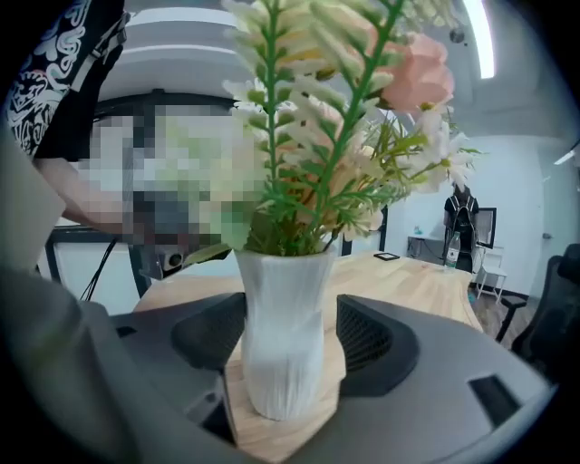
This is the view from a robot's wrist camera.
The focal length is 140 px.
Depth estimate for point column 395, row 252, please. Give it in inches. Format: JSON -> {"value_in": 66.4}
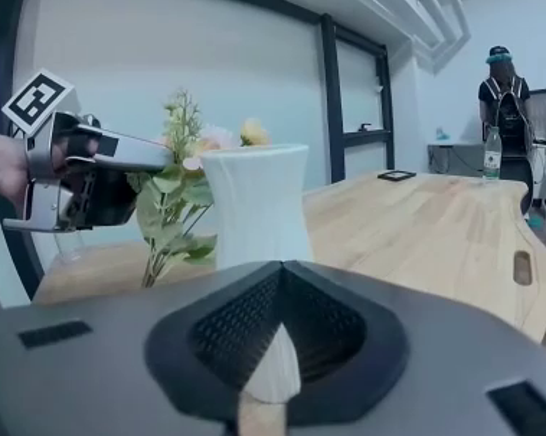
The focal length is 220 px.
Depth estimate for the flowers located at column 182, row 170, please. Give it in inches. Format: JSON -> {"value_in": 8.2}
